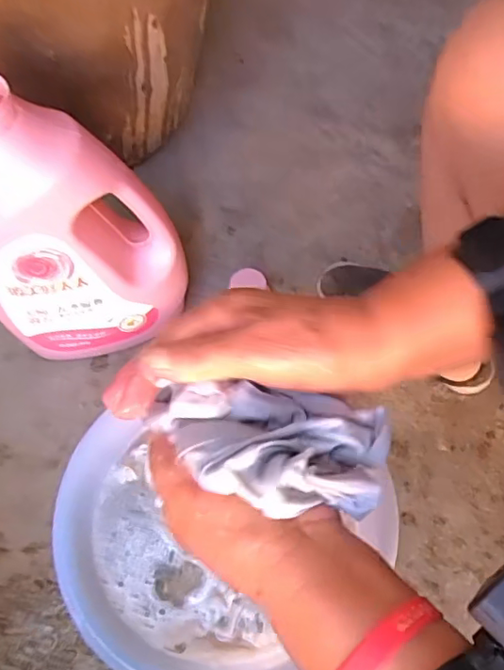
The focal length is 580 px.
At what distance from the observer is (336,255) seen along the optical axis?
827 millimetres

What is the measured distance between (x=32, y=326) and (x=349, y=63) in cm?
69.2

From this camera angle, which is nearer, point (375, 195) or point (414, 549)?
point (414, 549)

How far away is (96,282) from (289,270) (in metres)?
0.285

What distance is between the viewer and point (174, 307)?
0.719 meters

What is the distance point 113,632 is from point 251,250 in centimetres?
52.3

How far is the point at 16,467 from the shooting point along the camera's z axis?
681 mm

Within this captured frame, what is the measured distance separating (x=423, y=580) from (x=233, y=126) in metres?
0.712

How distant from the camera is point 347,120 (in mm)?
938

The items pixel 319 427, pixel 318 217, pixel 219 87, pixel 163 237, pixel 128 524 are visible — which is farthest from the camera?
pixel 219 87

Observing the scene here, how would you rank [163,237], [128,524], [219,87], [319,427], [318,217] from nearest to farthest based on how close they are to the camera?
[319,427] → [128,524] → [163,237] → [318,217] → [219,87]

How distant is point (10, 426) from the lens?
2.331ft

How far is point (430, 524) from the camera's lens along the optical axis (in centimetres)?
64.3

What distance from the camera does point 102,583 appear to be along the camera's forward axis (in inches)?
22.01

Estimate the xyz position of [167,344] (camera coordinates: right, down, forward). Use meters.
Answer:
(-0.044, 0.006, 0.303)

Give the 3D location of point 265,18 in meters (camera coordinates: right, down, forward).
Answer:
(0.025, -0.550, 1.056)

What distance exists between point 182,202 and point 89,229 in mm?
298

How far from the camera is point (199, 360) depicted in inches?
11.42

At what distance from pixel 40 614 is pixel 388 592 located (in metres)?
0.497

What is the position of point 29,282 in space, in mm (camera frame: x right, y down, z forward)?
(-226, -52, 602)

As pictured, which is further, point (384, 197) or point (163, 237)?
point (384, 197)

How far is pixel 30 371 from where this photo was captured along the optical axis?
2.426 feet

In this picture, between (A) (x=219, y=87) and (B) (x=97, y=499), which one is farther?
(A) (x=219, y=87)
